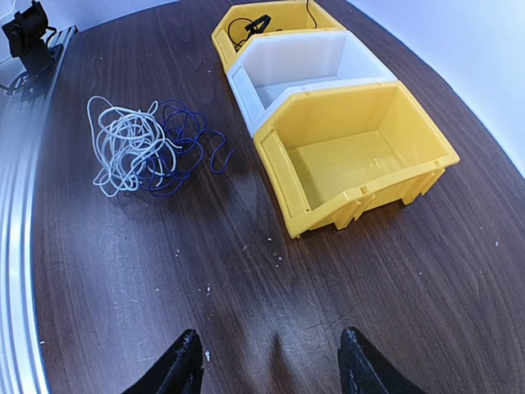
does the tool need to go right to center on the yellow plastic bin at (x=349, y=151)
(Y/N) Y
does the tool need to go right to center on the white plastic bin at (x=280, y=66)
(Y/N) Y
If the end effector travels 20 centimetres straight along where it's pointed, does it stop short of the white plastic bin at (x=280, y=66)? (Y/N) Y
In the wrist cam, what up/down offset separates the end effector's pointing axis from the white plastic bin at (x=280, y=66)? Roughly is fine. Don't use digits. up: eleven centimetres
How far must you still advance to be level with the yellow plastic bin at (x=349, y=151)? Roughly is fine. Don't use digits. twenty-five centimetres
